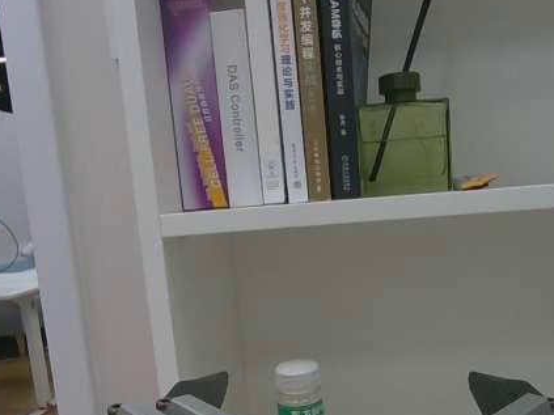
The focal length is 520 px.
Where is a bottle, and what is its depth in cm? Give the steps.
Pixel: (296, 377)
Opposite edges: (277, 395), (319, 392)
Span in pixels = sqrt((319 - 277)**2 + (395 - 392)**2) = 42 px
True span ~ 3.6 cm
Distance = focal length * true span / span in pixels = 520 * 3.6 / 42 = 44.6 cm
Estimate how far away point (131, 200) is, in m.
0.660
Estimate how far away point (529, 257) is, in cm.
63.7
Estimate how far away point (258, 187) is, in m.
0.461
